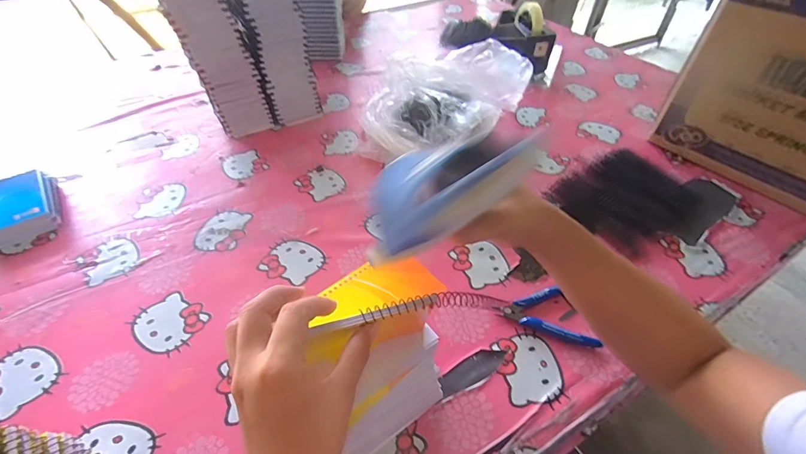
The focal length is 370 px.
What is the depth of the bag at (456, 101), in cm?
71.4
